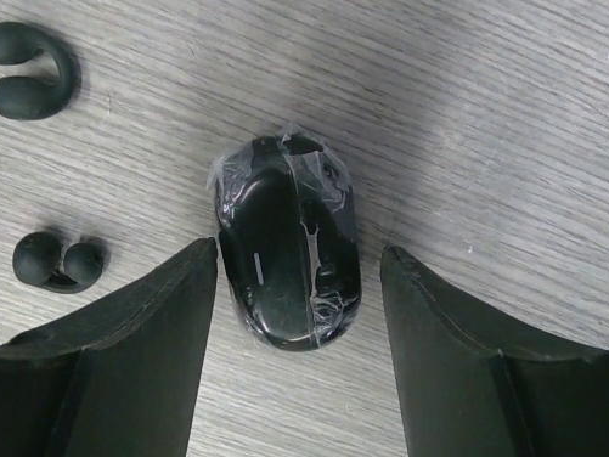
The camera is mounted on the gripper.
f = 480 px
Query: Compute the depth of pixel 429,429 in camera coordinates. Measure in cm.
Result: about 9.6 centimetres
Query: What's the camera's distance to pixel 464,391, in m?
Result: about 0.075 metres
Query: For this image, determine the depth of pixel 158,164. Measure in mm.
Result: about 146 millimetres
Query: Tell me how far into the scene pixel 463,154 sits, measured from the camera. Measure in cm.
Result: about 13.9 centimetres
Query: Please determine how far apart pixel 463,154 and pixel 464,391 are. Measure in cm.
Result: about 8.2 centimetres
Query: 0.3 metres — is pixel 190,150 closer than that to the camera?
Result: yes
